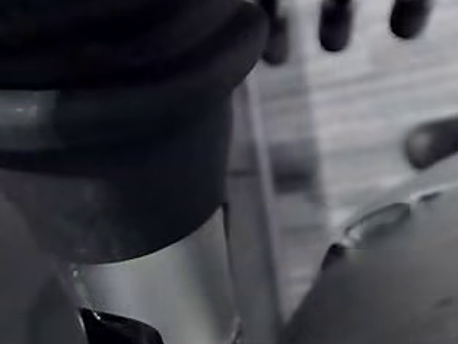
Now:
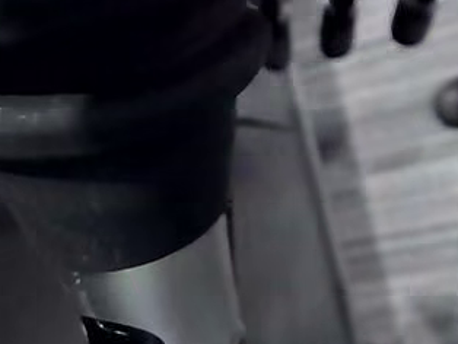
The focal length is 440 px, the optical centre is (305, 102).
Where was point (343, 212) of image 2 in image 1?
[305, 246]
